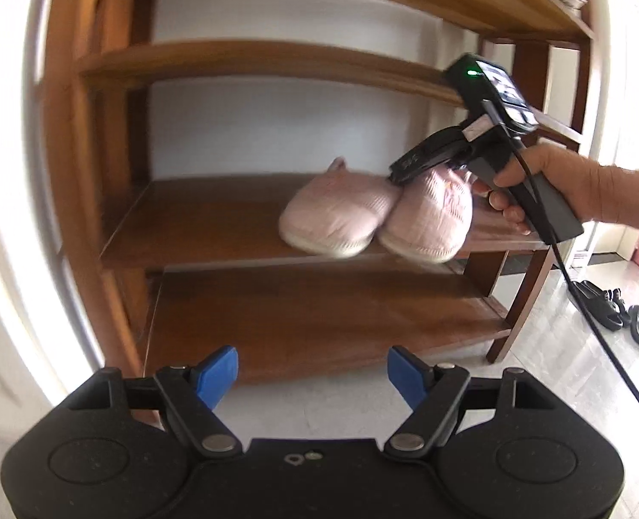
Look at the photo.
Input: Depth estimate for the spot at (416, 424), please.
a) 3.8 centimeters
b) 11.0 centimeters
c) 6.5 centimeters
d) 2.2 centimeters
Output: c
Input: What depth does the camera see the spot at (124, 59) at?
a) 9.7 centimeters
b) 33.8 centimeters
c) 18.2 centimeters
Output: c
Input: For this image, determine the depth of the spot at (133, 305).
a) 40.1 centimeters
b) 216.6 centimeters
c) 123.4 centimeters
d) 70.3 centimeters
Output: a
